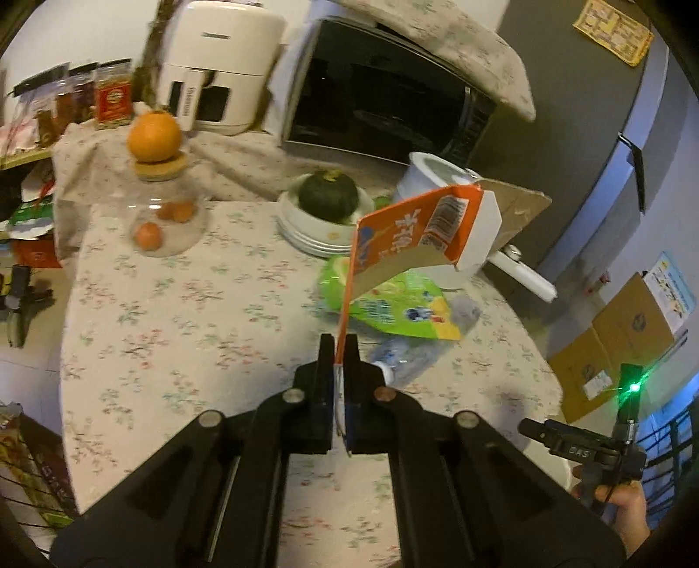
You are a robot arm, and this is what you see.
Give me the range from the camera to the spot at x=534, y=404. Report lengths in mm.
345 mm
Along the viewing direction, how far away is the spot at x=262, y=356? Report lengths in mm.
289 mm
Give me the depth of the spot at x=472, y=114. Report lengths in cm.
46.7 cm
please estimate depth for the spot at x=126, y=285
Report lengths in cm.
27.4 cm
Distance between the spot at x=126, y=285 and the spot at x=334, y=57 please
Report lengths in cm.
46.2 cm
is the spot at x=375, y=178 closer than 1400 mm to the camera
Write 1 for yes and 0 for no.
1
